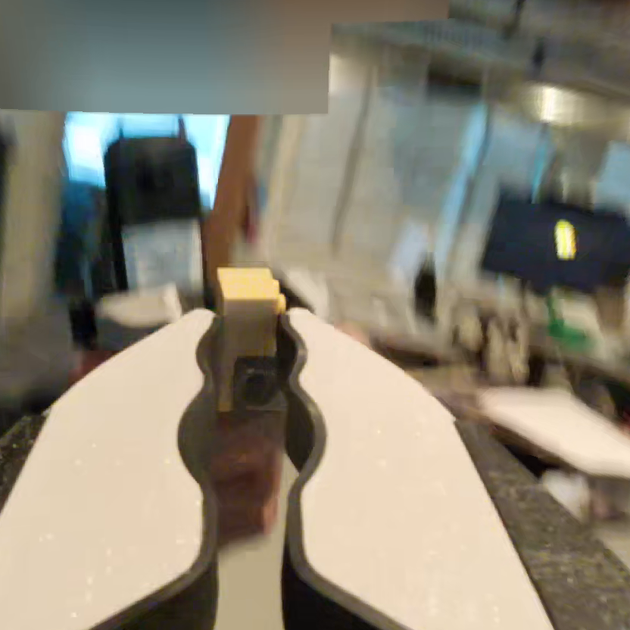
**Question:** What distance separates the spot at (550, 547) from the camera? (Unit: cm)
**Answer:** 7.7

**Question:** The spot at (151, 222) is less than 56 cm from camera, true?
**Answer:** yes

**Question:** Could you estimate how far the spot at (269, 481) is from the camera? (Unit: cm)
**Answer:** 26.7

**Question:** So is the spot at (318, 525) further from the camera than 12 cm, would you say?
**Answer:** no

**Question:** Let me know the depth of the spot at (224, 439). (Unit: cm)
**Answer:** 25.2

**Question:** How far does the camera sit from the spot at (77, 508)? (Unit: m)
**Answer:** 0.074

